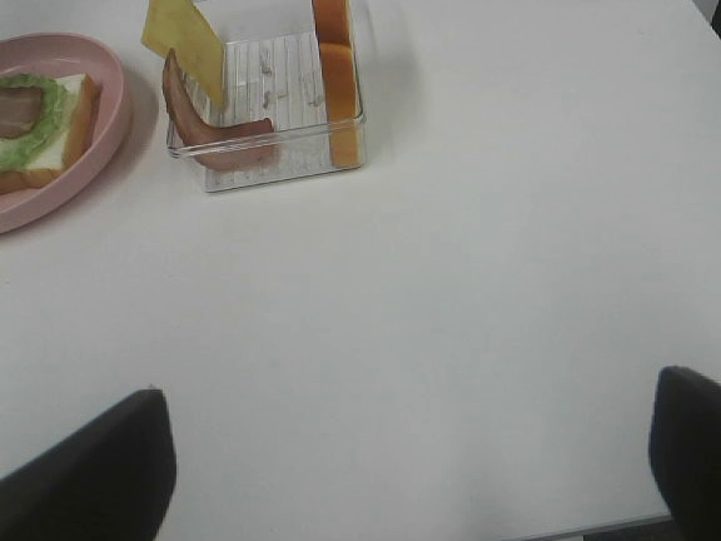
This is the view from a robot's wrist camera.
Operator: Which vertical way does the arm shift, in its camera's picture, to aim straight at the cheese near (177, 25)?
Options: up | down
Robot: up
Operator: The cheese near (177, 25) — depth?
Options: 73.9 cm | 29.4 cm | 46.6 cm
Robot: 46.6 cm
Operator: In which lateral direction, left or right, does the cheese near (177, 25) sit relative to the gripper?
Options: left | right
Robot: left
